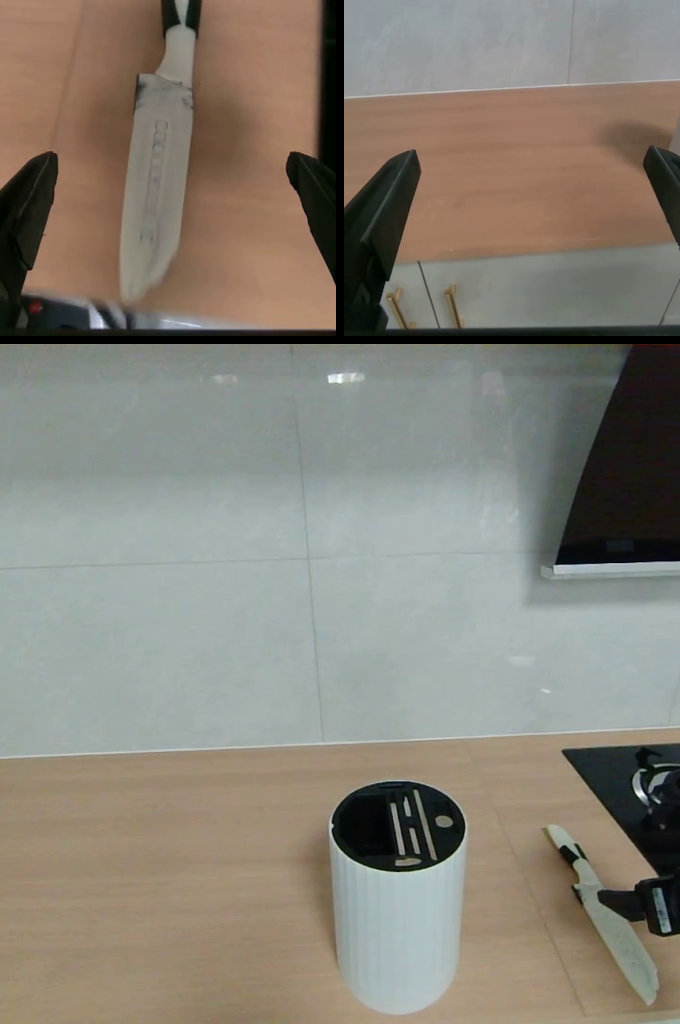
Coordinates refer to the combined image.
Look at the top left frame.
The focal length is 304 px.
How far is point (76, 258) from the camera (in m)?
0.208
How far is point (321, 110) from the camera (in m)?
0.222
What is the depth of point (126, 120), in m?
0.227
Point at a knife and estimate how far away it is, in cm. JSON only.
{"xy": [157, 174], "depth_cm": 20.4}
